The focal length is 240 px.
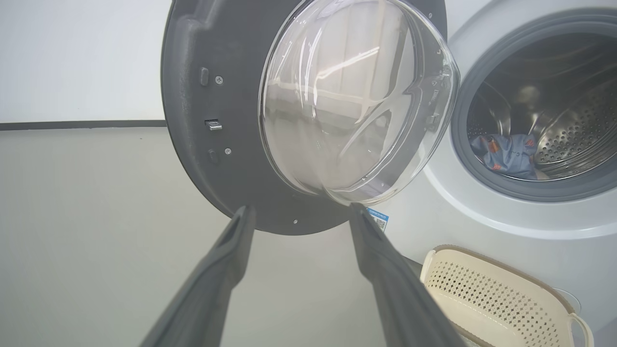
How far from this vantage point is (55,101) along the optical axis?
1270 mm

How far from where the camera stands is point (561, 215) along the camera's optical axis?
0.431 meters

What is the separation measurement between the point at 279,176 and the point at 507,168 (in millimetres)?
533

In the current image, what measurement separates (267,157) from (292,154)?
0.095 feet

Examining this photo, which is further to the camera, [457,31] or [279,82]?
[457,31]

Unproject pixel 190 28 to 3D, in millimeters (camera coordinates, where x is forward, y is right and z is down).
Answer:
(187, -96, -116)

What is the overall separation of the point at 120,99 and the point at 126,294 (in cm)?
128.0

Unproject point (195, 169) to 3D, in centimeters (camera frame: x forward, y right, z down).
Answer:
(23.9, -11.5, 0.1)

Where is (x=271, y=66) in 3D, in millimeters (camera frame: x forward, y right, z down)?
(219, -34, -97)

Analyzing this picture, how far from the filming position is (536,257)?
0.468m

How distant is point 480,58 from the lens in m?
0.417

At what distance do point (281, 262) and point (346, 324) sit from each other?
0.734 feet

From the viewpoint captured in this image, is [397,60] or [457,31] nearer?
[397,60]

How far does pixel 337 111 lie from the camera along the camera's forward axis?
24.0 centimetres

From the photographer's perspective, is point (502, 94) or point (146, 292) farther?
point (502, 94)

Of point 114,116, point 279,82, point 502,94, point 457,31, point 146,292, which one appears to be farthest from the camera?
point 114,116

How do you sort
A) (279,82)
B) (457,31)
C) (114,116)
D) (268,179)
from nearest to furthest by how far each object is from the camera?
(279,82)
(268,179)
(457,31)
(114,116)

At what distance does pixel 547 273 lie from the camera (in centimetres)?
46.4

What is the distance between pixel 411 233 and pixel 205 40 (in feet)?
2.062

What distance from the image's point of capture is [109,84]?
128.7 cm

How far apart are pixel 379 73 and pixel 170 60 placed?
0.657 feet

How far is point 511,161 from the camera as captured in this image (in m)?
0.507

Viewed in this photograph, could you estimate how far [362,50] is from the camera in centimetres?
23.3
